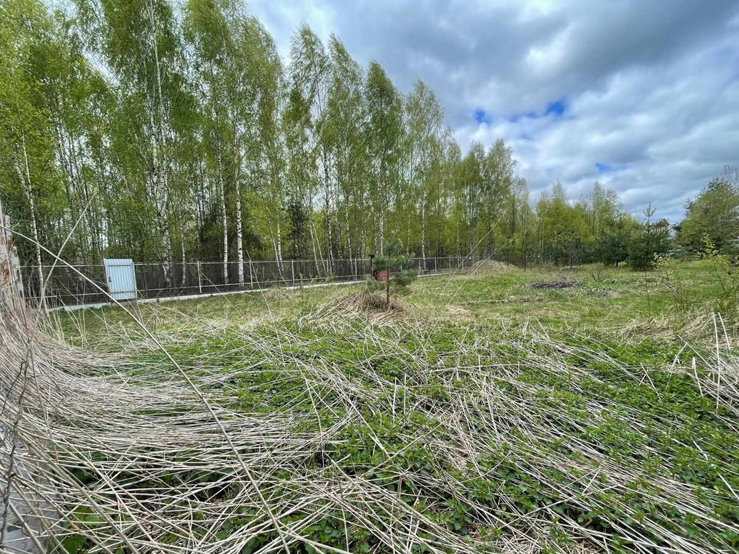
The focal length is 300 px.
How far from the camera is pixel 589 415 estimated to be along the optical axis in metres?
2.03

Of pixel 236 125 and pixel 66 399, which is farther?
pixel 236 125

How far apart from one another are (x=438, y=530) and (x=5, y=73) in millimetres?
10375

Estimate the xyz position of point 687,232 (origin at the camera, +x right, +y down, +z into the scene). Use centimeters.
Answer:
(1800, -252, 1665)

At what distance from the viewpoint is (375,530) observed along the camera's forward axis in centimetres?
126

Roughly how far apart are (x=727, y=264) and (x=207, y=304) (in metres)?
10.3

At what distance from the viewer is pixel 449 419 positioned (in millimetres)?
2055

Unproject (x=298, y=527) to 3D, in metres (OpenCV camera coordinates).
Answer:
(-0.29, 1.04, 1.27)

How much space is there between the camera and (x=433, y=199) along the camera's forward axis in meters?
22.7

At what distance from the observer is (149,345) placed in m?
3.67

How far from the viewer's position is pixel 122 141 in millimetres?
9735

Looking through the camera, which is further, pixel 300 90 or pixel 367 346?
pixel 300 90

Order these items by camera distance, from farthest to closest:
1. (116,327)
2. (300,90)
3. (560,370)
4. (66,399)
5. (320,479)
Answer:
(300,90) > (116,327) > (560,370) > (66,399) > (320,479)

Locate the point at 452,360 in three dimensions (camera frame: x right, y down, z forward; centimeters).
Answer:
(84, 83, 301)

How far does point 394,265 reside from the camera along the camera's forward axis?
555cm

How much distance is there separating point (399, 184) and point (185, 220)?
12.7 metres

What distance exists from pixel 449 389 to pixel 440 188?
74.3 ft

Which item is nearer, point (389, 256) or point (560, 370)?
point (560, 370)

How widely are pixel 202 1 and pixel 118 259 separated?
9440 millimetres

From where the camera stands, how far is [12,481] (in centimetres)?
84

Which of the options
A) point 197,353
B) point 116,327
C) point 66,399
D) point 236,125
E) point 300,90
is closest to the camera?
point 66,399

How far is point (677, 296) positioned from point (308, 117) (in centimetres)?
1559

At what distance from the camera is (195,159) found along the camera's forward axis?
11.9 m
